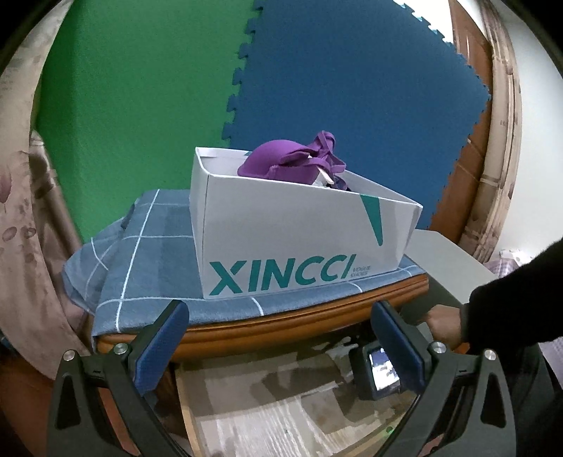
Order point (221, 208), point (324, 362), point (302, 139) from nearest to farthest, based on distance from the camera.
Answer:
1. point (221, 208)
2. point (324, 362)
3. point (302, 139)

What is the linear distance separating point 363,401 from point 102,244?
652 millimetres

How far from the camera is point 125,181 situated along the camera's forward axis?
451 millimetres

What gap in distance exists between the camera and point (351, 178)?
398 millimetres

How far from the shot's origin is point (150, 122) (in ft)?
1.342

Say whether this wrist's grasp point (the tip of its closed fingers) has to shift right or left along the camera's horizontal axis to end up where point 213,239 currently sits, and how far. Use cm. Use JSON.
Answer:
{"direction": "left", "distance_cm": 5.1}

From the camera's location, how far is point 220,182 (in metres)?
0.143

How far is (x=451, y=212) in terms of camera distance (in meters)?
1.023

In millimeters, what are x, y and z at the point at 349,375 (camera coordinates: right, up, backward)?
(140, -277, -358)

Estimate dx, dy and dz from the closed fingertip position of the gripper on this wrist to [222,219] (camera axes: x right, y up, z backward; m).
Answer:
(-0.043, 0.049, -0.028)

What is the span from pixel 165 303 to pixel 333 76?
25.23 inches

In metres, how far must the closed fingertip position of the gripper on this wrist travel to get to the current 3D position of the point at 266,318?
0.069

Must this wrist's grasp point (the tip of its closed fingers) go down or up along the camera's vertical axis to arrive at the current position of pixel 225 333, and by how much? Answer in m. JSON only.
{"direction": "down", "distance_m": 0.045}

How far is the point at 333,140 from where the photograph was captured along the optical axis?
1.014 feet

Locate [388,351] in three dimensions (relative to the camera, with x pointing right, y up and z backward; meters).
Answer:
(0.052, -0.054, -0.084)

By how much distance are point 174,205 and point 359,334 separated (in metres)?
0.451

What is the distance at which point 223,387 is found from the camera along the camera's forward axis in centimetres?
29.8

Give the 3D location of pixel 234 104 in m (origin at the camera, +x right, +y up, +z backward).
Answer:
(-0.113, 0.336, -0.459)

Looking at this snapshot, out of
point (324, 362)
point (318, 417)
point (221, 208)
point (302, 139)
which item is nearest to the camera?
point (221, 208)

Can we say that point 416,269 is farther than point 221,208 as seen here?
Yes

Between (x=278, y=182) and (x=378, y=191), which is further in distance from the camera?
(x=378, y=191)

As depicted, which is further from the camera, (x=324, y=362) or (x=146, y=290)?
(x=324, y=362)

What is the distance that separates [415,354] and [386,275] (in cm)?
25.7

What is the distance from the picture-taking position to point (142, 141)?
42.5 cm

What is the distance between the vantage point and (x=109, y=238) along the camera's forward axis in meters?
0.407

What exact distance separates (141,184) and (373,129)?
2.300ft

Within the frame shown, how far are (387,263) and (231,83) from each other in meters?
0.521
